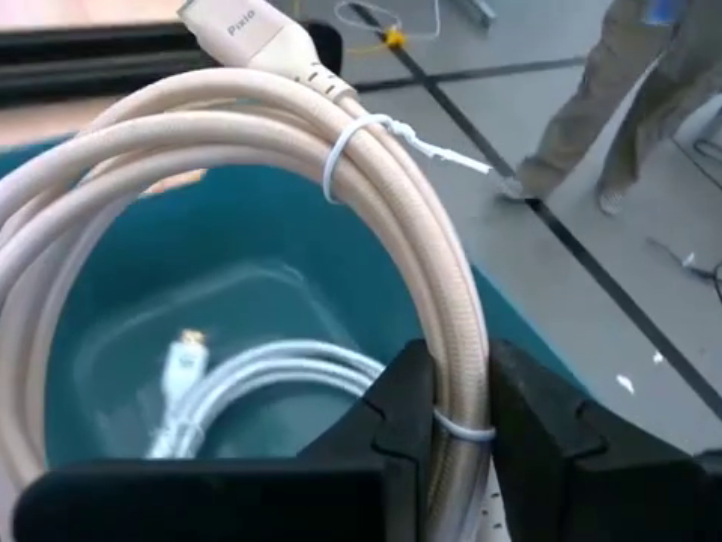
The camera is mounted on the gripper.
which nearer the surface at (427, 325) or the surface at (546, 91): surface at (427, 325)
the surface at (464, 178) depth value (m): 1.8
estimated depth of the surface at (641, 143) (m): 1.5
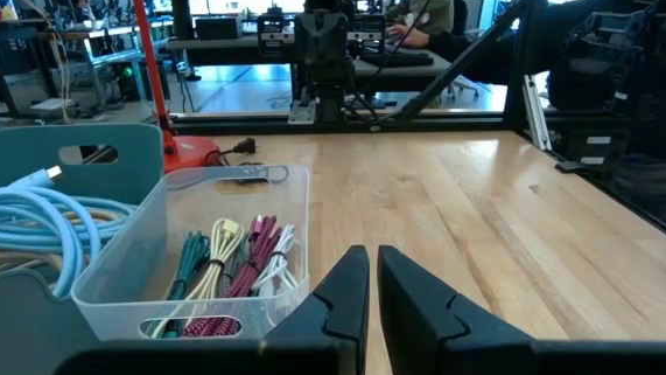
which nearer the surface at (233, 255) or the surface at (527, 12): surface at (233, 255)
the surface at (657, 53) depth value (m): 0.7
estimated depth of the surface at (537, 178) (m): 0.5
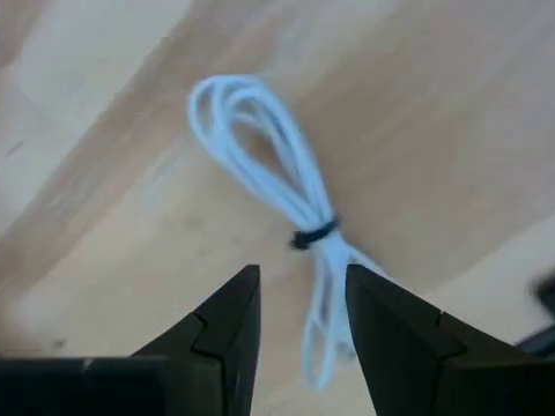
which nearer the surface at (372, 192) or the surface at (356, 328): surface at (356, 328)
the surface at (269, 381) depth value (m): 0.2
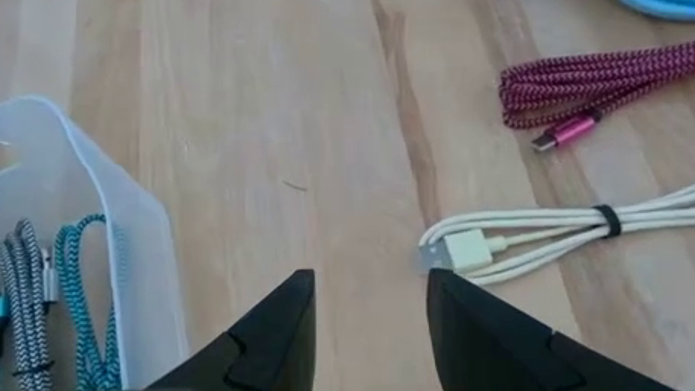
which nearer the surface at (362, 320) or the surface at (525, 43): surface at (362, 320)
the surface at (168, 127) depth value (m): 0.3
